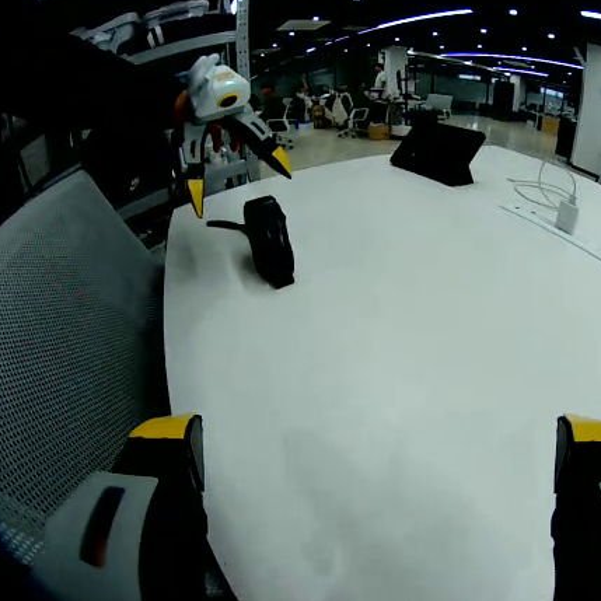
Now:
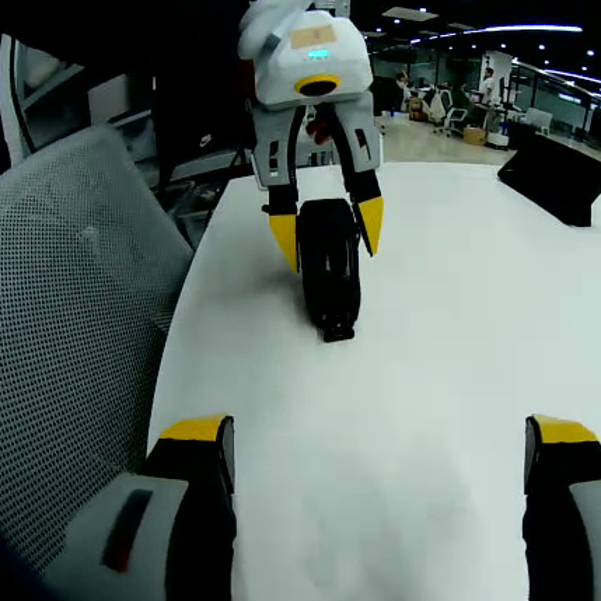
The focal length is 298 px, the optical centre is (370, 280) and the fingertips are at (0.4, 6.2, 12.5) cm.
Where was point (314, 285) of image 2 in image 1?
[260, 251]
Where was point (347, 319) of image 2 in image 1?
[287, 273]
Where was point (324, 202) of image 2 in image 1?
[258, 199]
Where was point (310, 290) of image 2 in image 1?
[260, 256]
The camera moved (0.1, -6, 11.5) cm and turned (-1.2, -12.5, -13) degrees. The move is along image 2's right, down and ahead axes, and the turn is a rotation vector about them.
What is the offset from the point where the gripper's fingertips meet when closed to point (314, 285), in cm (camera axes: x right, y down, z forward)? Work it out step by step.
Match in image 1: (260, 251)
Lens distortion: too large to triangulate
Depth ≈ 22.0 cm
Right of the camera = (x - centre x) * depth / focal length = (314 - 370) * 22.0 / 298 = -4.1 cm
Down from the camera = (y - centre y) * depth / focal length = (285 - 280) * 22.0 / 298 = 0.4 cm
From the fingertips = (right, down, depth) - fingertips = (-4.1, 0.4, 22.0) - (0.4, 6.2, 12.5) = (-4.5, -5.8, 9.5) cm
Is that point where the fingertips would close? no
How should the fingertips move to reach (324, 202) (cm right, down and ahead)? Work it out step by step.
Match in image 1: (258, 199)
Lens distortion: too large to triangulate
Depth ≈ 23.5 cm
Right of the camera ≈ -3.8 cm
Down from the camera ≈ -6.4 cm
From the fingertips = (right, down, depth) - fingertips = (-3.8, -6.4, 23.5) - (0.4, 6.2, 12.5) = (-4.2, -12.6, 11.0) cm
Is that point where the fingertips would close? no
